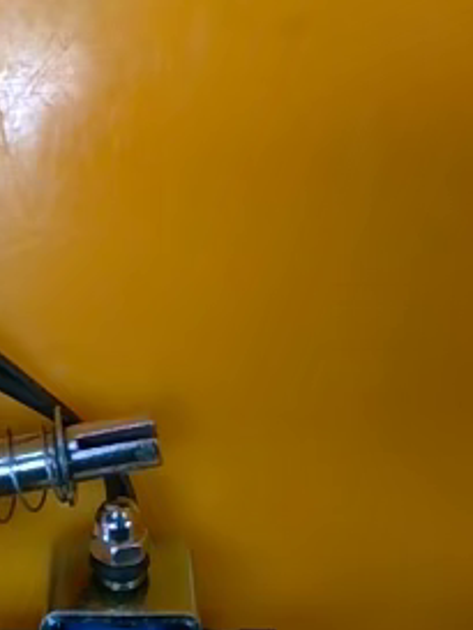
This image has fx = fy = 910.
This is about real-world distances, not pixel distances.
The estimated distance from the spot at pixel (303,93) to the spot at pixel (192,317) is 1 in.
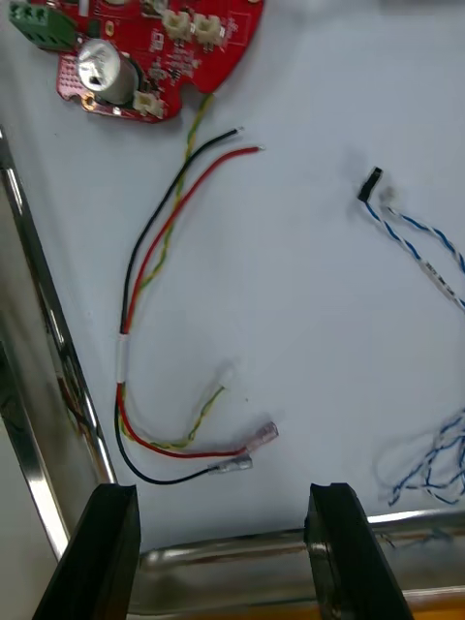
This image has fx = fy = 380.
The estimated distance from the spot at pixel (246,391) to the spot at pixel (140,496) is 3 in.
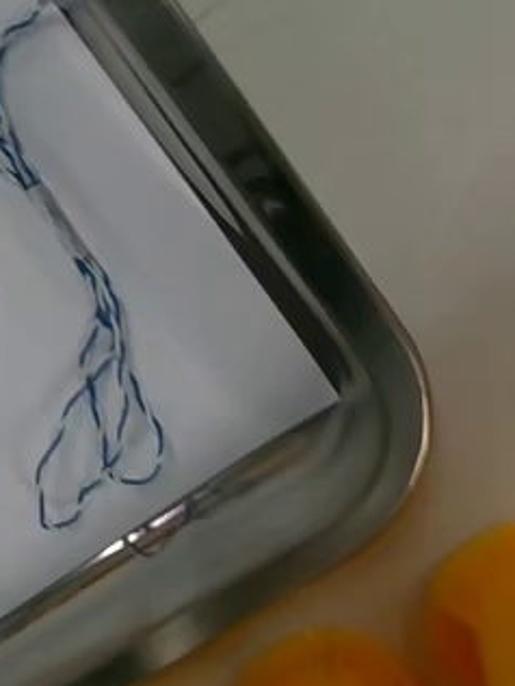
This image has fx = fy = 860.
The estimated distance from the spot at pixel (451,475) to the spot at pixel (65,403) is 4 in.
